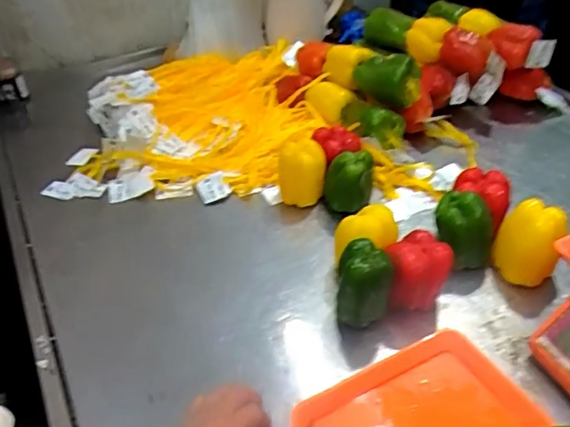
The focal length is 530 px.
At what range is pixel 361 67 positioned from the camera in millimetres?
1012

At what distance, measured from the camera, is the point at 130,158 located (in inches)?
37.82

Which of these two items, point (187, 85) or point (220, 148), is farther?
point (187, 85)

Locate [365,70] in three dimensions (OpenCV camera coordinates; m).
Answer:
(0.153, -0.272, 1.016)

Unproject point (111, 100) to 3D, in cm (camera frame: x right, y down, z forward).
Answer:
(-34.9, -22.8, 107.4)

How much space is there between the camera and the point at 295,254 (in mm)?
808

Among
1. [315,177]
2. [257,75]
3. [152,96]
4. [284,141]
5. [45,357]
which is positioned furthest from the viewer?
[257,75]

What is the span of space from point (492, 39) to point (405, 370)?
0.790m

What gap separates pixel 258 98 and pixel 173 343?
1.841 feet

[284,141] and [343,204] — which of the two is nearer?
[343,204]

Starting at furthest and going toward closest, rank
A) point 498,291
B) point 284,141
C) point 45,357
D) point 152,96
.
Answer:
point 152,96 > point 284,141 > point 498,291 > point 45,357

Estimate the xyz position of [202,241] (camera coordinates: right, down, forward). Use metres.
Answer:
(-0.134, 0.046, 0.865)

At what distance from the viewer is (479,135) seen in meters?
1.072

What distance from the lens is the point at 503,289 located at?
73.7 centimetres

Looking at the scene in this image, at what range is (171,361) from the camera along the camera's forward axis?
681 millimetres

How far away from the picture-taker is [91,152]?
102.3 cm

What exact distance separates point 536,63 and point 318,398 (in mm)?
872

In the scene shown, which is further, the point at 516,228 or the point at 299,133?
the point at 299,133

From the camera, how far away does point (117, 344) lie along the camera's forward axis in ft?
2.321

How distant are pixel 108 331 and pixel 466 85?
2.645ft

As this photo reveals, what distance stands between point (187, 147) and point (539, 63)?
709mm

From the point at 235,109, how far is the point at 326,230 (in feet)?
1.118

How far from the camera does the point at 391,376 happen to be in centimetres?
49.2
